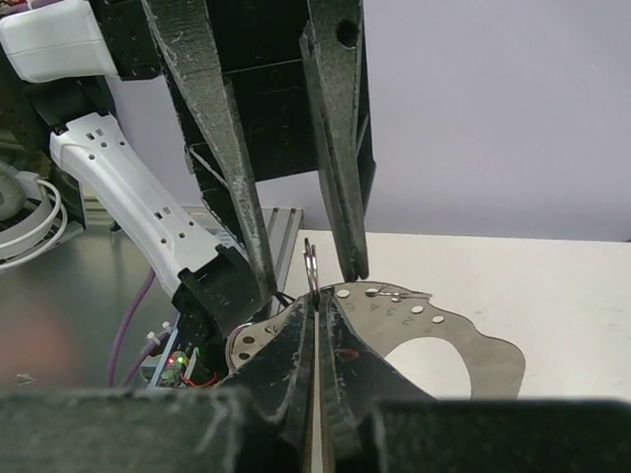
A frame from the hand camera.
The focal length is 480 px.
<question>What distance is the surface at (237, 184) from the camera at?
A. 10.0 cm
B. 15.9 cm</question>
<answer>B</answer>
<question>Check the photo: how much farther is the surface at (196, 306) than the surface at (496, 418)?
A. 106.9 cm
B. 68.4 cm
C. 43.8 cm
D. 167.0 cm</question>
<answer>C</answer>
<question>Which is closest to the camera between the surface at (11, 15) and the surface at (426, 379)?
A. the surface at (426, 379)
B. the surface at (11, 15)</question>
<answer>B</answer>
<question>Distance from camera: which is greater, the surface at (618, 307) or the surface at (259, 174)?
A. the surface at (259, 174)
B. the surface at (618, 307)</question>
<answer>B</answer>
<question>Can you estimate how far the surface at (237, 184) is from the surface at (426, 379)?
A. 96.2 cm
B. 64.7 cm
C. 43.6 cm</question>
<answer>C</answer>
